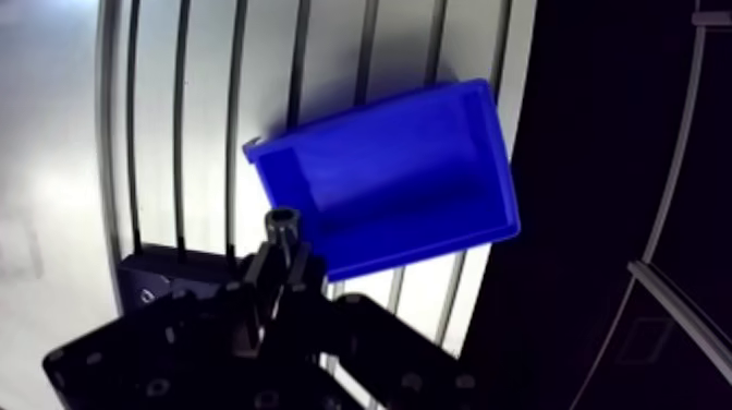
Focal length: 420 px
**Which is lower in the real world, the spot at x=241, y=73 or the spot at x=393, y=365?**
The spot at x=241, y=73

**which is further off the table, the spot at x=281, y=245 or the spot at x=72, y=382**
The spot at x=72, y=382

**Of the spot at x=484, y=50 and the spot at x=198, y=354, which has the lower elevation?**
The spot at x=484, y=50

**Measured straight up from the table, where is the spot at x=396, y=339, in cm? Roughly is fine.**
Roughly 23cm

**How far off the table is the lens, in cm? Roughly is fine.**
Roughly 32cm

